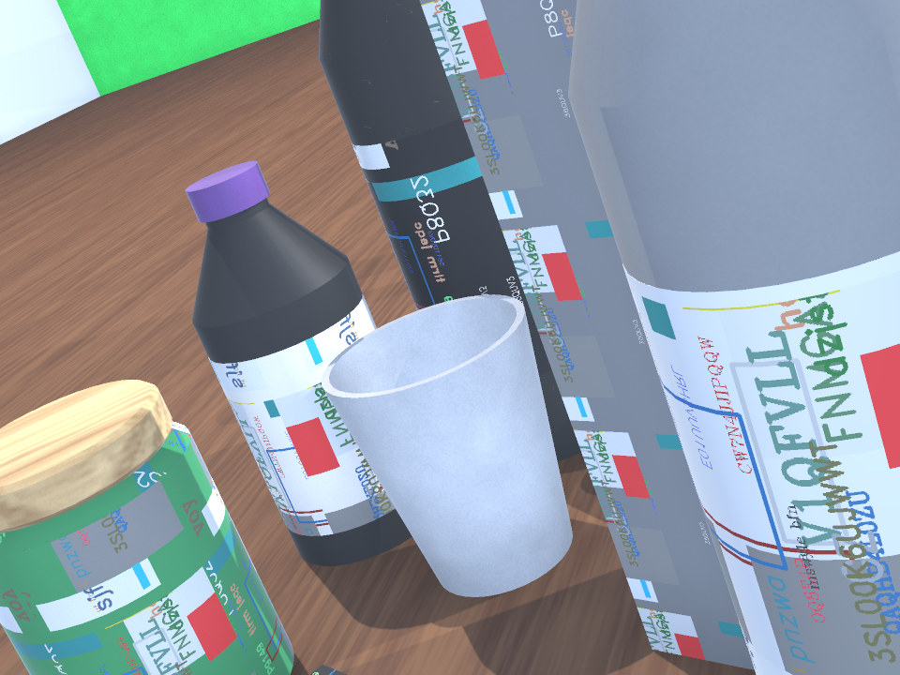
### what length is the cup at x=459, y=440
Answer in cm.
10.9 cm

### Width of the cup at x=459, y=440 greater than 9 cm? (Y/N)
N

### What is the true 3D distance from the bottle at x=278, y=361 to the cup at x=459, y=440 (cm)?
9.3 cm

